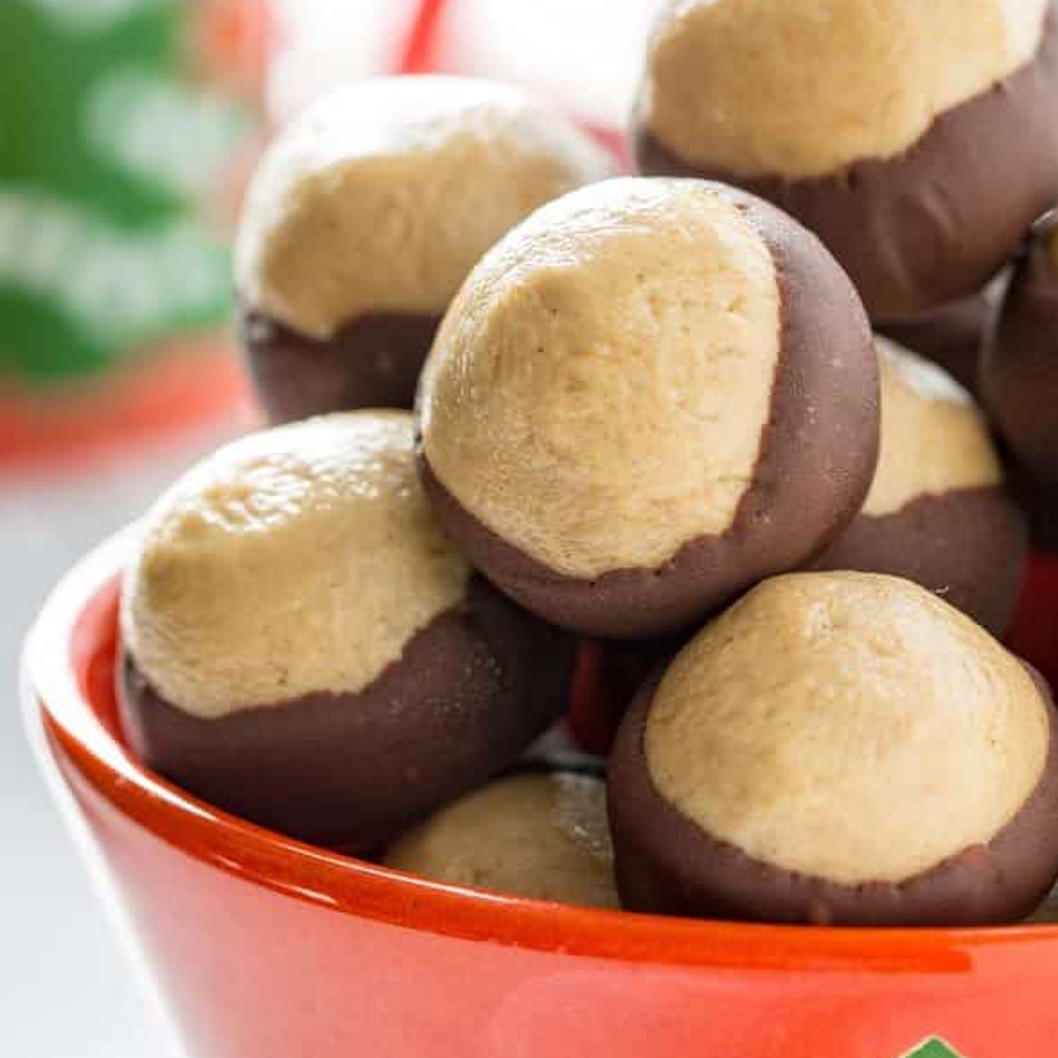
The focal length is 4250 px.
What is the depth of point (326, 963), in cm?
27.3
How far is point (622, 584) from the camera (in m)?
0.274
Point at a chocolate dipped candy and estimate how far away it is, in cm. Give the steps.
Location: (647, 403)
Edge pixels: (466, 554), (828, 257)
Size in pixels = √((828 - 466)² + (554 - 257)²) = 468 px
True size ≈ 3.0 cm
Distance from the camera = focal length × true size / size in pixels = 4250 × 3.0 / 468 = 27.2 cm
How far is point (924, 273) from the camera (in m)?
0.293
